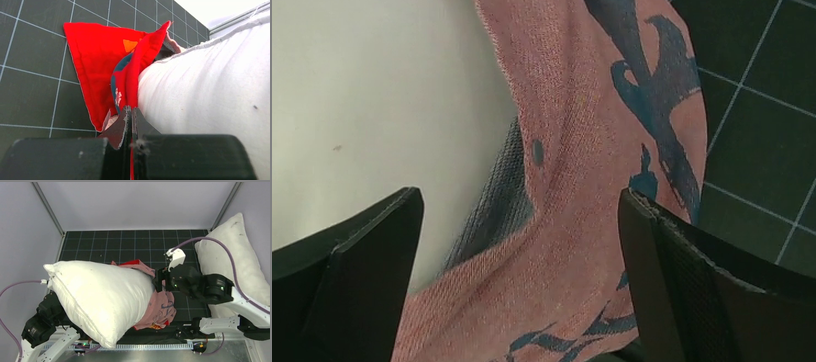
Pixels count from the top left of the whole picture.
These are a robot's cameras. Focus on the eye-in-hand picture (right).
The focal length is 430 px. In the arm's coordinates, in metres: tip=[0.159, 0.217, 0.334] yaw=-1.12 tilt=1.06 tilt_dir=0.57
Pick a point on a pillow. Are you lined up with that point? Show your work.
Pillow: pixel (315, 82)
Going straight down, the gripper lands at: (581, 214)
Gap right in the image ≈ -0.104 m
Gap up in the image ≈ 0.057 m
Image right, in the arm's axes = (cos(yaw), sin(yaw)) = (cos(-1.12), sin(-1.12)) = (0.436, -0.900)
Image up, in the arm's axes = (-sin(yaw), cos(yaw)) = (0.900, 0.436)
Move = gap right × image right + gap up × image up = -0.104 × (0.436, -0.900) + 0.057 × (0.900, 0.436) = (0.006, 0.118) m
Goal = tip + move = (0.159, 0.217) + (0.006, 0.118) = (0.165, 0.335) m
Length of the move = √(0.006² + 0.118²) = 0.118 m
Lined up (within 0.02 m)? 0.118 ≥ 0.02, so no
